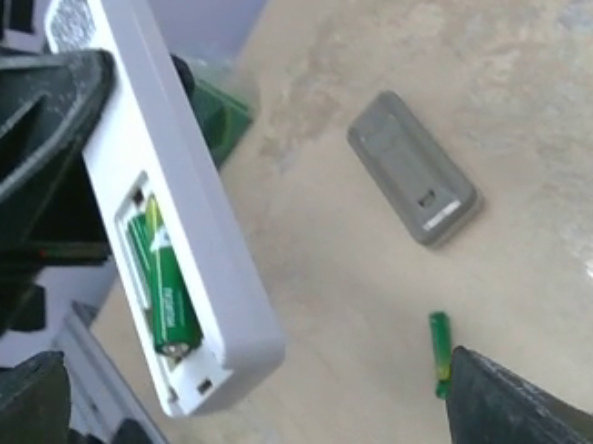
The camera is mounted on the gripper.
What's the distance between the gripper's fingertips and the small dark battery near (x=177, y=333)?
3.2 cm
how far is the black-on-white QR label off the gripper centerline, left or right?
Left: 5.8 cm
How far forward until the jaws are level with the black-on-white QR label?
12.3 cm
